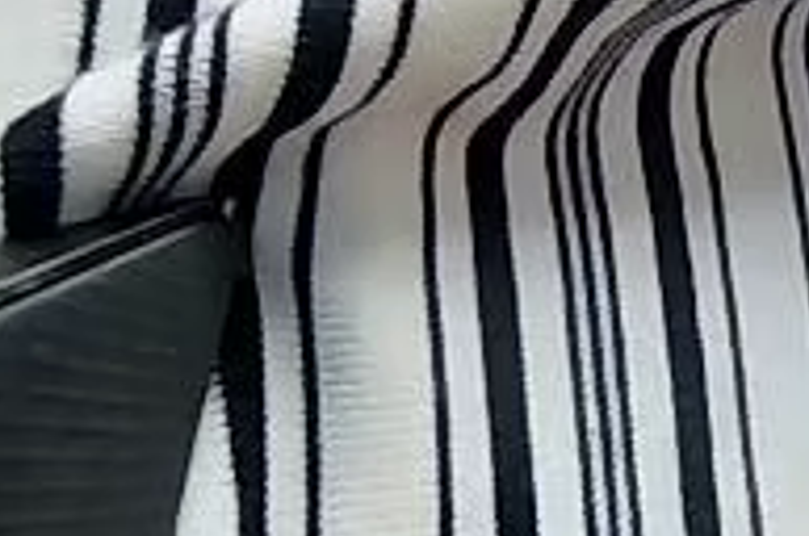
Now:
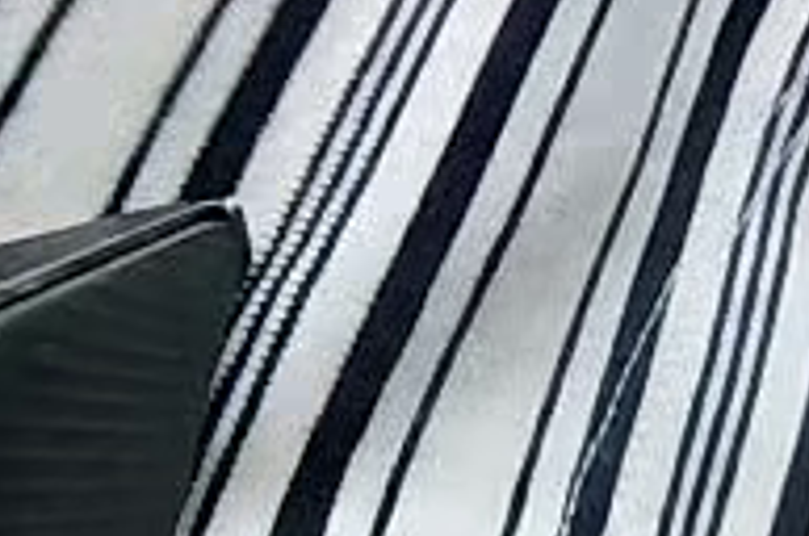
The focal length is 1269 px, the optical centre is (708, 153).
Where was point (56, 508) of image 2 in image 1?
on the gripper
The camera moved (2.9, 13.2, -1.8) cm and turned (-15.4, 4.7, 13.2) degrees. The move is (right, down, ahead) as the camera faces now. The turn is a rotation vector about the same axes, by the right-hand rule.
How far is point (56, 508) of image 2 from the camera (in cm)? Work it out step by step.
Match in image 1: it moves with the camera, so can't triangulate
Estimated depth ≈ 7.3 cm
